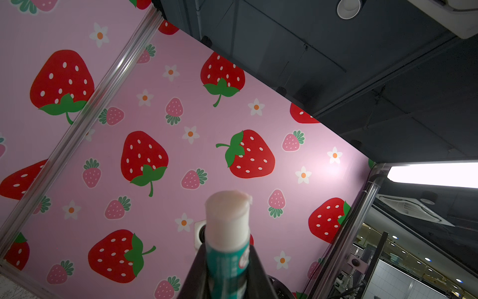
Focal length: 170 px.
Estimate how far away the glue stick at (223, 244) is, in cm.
7.3
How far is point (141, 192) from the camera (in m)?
0.589
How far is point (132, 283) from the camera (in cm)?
56.5
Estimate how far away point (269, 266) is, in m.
0.597
